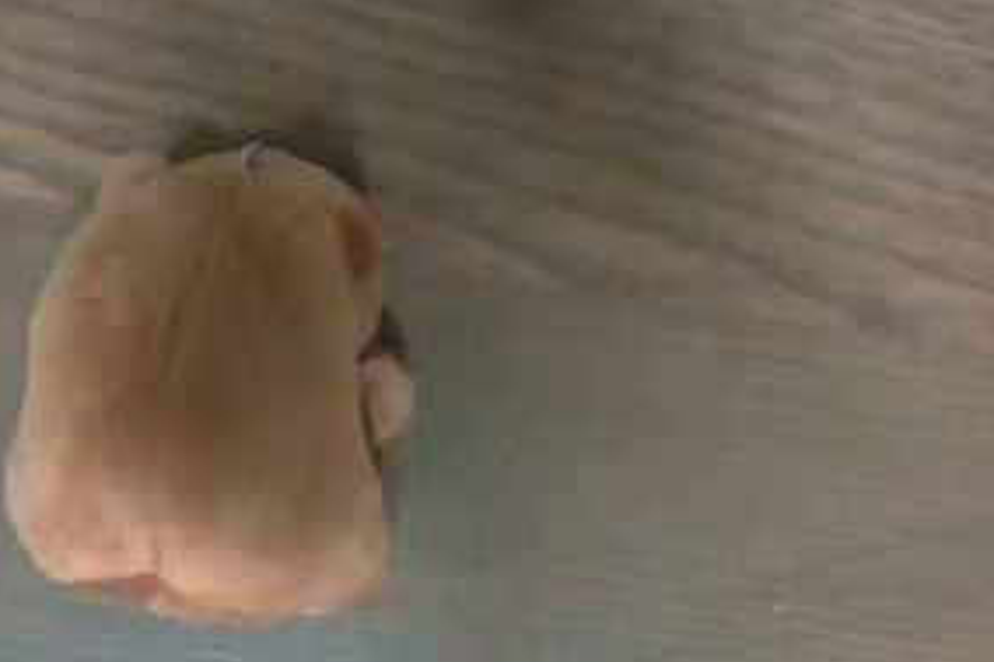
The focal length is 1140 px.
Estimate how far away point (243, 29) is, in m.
0.316
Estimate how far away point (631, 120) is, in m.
0.328
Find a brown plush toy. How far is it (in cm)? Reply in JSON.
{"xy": [194, 492], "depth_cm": 22.8}
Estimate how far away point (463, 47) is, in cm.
32.3
